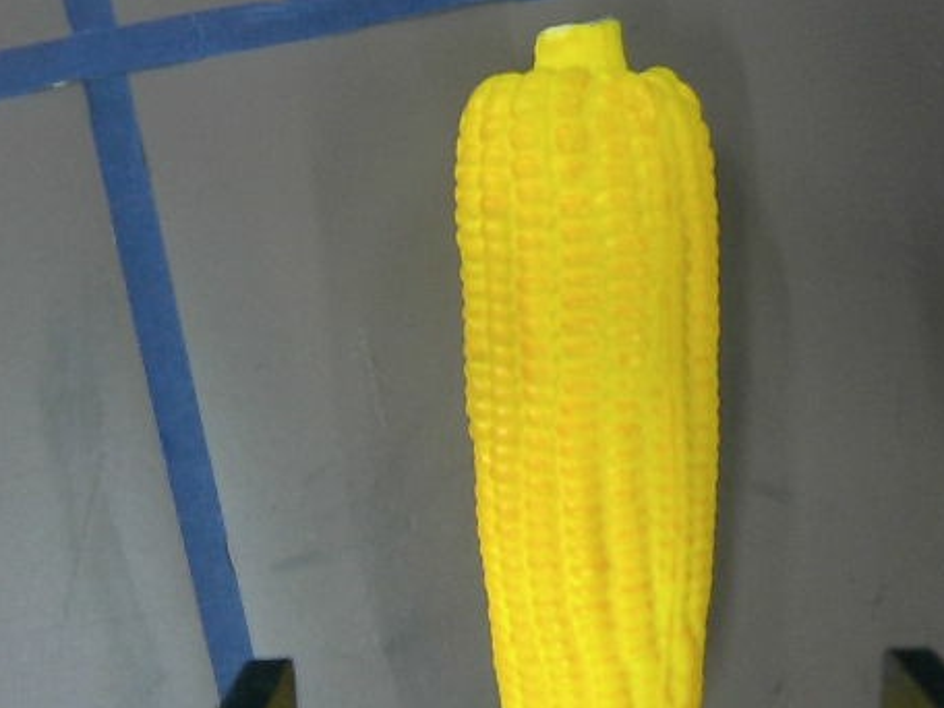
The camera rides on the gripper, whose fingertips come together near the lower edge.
The planar move that aligns the end effector with the cob at (591, 452) is 0.1 inches right and 1.3 inches up.
The approach-axis offset between the TCP and the cob at (591, 452) is 0.7 inches.
